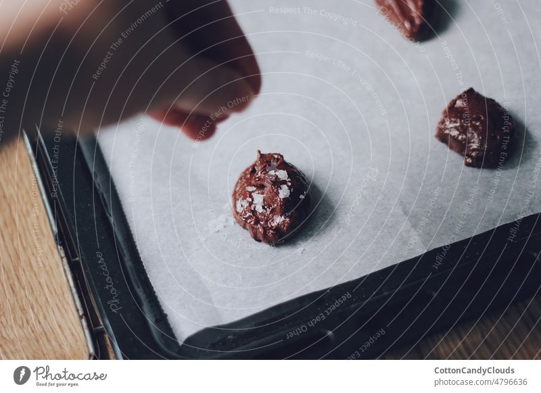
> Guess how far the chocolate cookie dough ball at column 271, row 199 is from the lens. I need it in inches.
10.8 inches.
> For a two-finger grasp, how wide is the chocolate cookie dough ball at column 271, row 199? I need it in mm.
Best guess: 34 millimeters.
